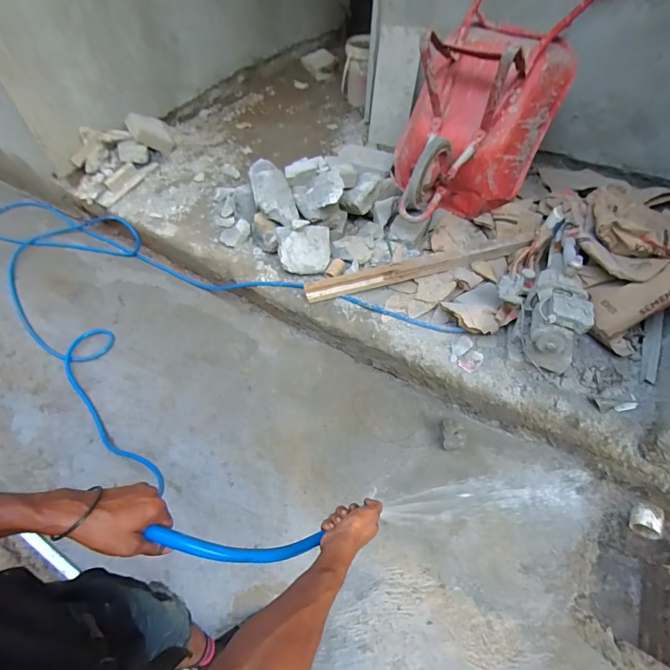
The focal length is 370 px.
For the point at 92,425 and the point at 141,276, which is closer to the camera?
the point at 92,425

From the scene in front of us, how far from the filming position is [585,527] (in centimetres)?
124.5

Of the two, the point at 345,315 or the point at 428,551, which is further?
the point at 345,315

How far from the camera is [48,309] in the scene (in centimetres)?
176.5

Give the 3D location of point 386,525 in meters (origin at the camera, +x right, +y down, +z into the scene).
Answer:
(0.172, 0.641, 1.251)

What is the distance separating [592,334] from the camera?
1.35 meters

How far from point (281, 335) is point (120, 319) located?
29.72 inches

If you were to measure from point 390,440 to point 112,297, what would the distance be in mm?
1452

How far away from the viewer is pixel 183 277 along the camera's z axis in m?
1.90

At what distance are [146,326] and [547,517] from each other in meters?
1.77

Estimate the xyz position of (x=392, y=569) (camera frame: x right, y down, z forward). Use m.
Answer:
(0.180, 0.739, 1.174)

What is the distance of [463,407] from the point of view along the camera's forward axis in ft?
4.79

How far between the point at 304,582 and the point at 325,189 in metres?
1.41

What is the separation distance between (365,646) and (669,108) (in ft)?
7.75

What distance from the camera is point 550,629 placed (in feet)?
3.53

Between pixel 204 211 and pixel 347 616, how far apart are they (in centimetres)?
180.4

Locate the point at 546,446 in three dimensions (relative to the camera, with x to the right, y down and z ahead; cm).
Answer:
(79.8, 42.2, 140.4)

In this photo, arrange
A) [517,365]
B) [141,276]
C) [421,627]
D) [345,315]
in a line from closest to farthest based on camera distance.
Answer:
[421,627], [517,365], [345,315], [141,276]

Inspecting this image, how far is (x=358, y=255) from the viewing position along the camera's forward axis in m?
1.68

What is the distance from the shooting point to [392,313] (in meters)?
1.55

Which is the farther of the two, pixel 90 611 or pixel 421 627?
pixel 421 627

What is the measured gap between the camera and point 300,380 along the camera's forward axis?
5.218 feet

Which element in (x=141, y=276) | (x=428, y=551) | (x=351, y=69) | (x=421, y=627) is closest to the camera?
(x=421, y=627)
